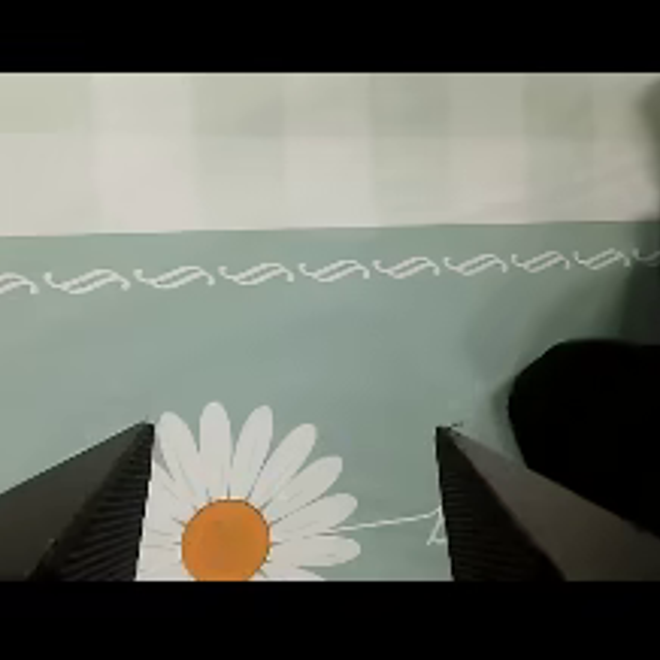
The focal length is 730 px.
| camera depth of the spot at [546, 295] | 35 cm |
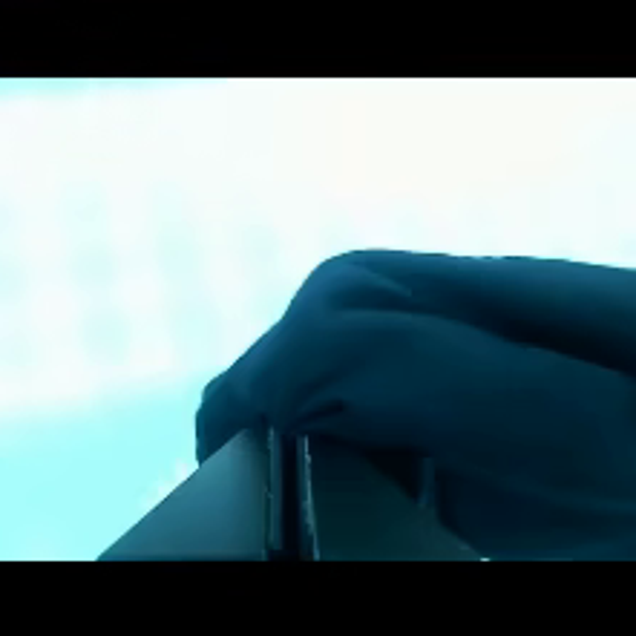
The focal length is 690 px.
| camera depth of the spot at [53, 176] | 65 cm |
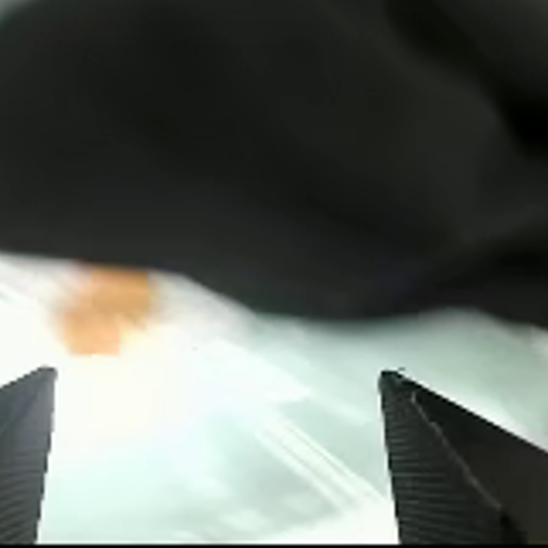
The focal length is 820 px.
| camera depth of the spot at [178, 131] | 26 cm |
